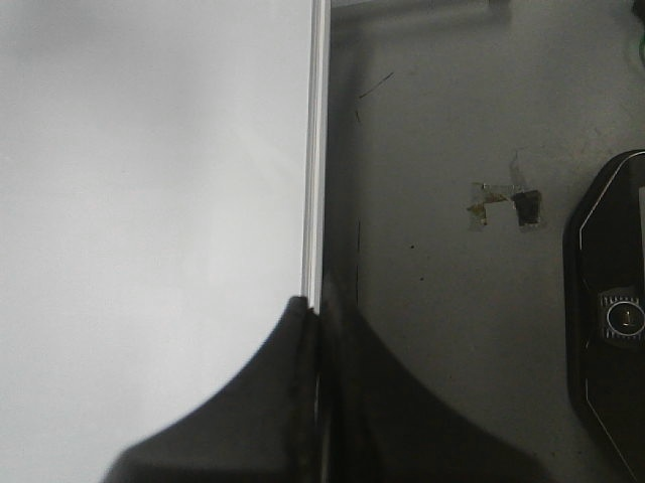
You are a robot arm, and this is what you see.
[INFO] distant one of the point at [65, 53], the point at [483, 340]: The point at [483, 340].
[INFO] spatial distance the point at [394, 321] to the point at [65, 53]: 30 in.
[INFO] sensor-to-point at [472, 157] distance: 38 in.
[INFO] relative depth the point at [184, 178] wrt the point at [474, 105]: -24 in.
